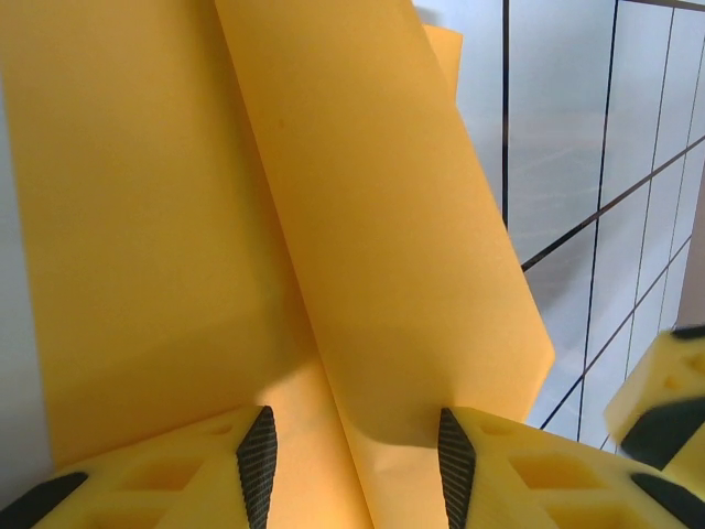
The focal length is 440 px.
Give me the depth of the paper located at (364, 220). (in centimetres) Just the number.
9.0

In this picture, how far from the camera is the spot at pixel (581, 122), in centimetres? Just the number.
18.9

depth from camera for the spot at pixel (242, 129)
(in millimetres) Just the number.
79

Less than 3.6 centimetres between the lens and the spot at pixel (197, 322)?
No

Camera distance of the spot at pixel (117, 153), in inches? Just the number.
2.6

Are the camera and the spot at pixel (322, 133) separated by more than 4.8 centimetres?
Yes

